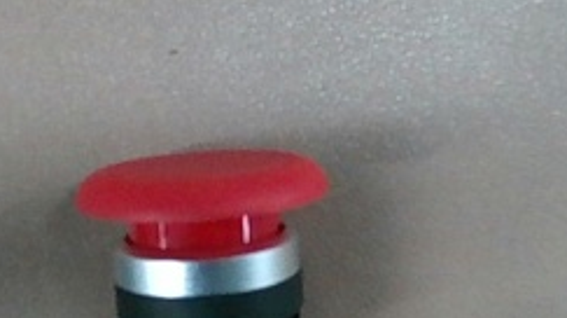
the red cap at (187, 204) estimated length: 3.6 centimeters
